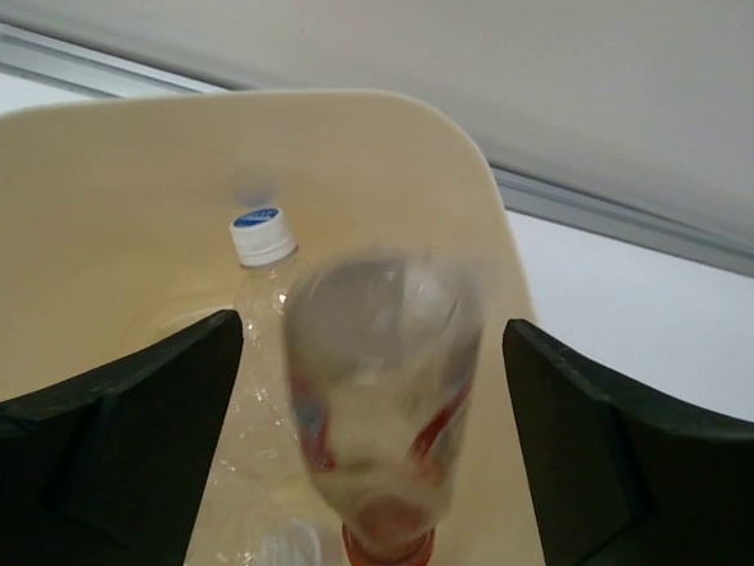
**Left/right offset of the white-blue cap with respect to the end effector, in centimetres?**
left 6.2

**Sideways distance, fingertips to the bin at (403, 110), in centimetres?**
right 1.1

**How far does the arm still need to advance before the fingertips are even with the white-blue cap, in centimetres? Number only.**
9.3

